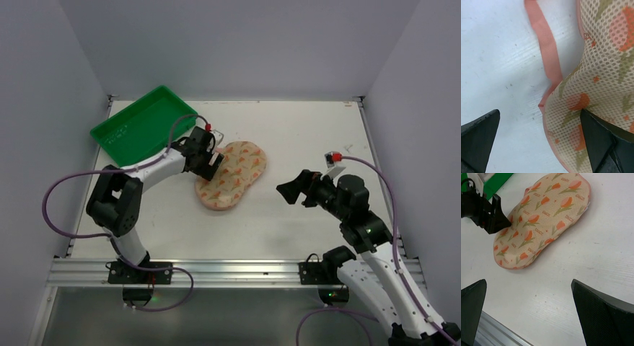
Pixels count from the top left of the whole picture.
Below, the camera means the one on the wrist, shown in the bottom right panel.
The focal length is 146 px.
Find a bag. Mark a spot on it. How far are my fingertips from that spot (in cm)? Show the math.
Where the fingertips would meet: at (527, 277), depth: about 14.9 cm
Bag: at (545, 213), depth: about 34.6 cm
Ahead = object depth - fingertip depth = 34.6 - 14.9 = 19.7 cm
Right of the fingertips: about 4.0 cm
Down from the fingertips: about -12.9 cm
Total distance = sqrt(ahead^2 + right^2 + down^2) = sqrt(19.7^2 + 4.0^2 + (-12.9)^2) = 23.9 cm
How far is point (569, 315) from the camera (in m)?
0.321
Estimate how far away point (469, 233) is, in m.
0.644
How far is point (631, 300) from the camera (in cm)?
26.2
